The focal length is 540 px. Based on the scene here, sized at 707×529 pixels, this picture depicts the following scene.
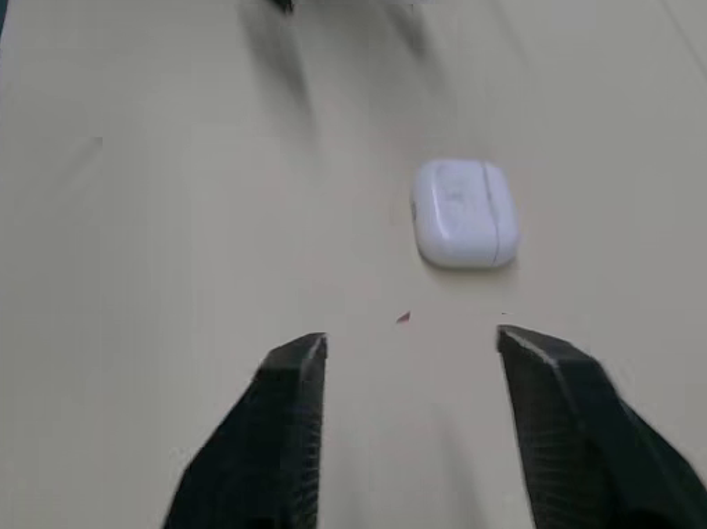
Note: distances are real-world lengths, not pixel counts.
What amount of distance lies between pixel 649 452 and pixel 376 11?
0.959 feet

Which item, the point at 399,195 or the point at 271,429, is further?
the point at 399,195

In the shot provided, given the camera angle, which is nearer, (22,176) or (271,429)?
(271,429)

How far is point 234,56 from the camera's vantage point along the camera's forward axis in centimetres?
27.2

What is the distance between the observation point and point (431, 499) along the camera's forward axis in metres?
0.167

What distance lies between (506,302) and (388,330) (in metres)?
0.054

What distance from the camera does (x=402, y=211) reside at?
0.242m

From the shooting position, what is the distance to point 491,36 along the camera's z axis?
0.309 metres

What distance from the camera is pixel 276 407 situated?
70 millimetres

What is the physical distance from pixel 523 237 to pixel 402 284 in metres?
0.063

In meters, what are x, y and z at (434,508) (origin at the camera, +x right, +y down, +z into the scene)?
(0.026, 0.077, 0.165)

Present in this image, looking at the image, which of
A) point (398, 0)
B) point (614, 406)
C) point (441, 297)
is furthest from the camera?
point (398, 0)

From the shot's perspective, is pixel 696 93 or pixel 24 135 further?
pixel 696 93

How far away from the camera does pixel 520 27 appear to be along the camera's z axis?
317 mm

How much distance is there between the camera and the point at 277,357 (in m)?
0.087

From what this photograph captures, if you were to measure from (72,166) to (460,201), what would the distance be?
0.164 m

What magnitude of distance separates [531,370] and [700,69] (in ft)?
1.086

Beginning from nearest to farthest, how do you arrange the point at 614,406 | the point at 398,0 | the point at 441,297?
1. the point at 614,406
2. the point at 441,297
3. the point at 398,0

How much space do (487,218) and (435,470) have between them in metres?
0.105

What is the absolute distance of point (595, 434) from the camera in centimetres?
6.3

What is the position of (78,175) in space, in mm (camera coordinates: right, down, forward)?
(-115, -37, 231)

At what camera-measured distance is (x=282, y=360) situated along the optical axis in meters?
0.083

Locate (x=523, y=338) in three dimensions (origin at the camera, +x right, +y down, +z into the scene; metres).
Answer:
(0.028, 0.012, 0.088)
